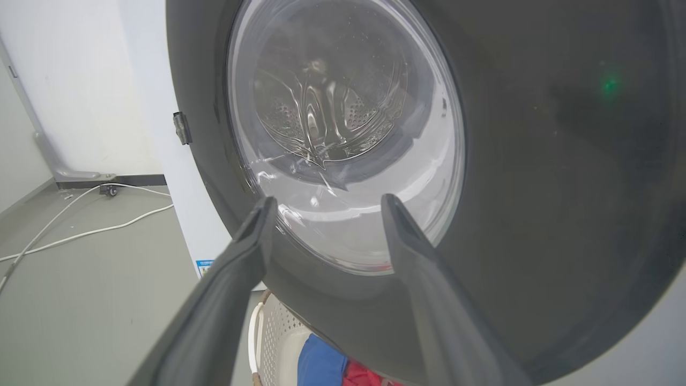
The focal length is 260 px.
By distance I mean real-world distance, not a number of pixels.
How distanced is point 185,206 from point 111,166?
0.810 metres

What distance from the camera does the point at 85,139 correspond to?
3.067 ft

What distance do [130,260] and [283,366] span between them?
1.850ft

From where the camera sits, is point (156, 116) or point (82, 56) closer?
point (156, 116)

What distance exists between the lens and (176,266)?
73.2 cm

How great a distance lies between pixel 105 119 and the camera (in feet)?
2.998

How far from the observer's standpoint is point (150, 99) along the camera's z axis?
1.261 ft

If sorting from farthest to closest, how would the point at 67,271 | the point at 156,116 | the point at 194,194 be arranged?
the point at 67,271 > the point at 194,194 > the point at 156,116

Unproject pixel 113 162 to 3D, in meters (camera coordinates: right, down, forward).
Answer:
(-0.889, -0.093, 1.001)

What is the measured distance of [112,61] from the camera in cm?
82.2

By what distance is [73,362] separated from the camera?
503 mm

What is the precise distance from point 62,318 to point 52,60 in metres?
0.793

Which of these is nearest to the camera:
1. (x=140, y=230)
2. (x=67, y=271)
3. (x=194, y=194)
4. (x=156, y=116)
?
(x=156, y=116)

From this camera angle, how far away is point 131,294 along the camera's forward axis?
2.128ft

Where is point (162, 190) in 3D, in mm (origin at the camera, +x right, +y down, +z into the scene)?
(-725, 17, 1054)

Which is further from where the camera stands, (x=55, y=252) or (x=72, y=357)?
(x=55, y=252)

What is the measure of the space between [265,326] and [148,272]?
0.460 meters

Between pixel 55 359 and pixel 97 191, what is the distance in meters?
0.726

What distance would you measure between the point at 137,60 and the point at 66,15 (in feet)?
2.419

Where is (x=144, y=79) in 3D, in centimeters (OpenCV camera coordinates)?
(-28.2, -15.4, 36.9)

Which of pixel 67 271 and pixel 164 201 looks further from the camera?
pixel 164 201

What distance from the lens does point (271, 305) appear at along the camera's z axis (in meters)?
0.504

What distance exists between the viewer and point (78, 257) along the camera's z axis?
2.424ft
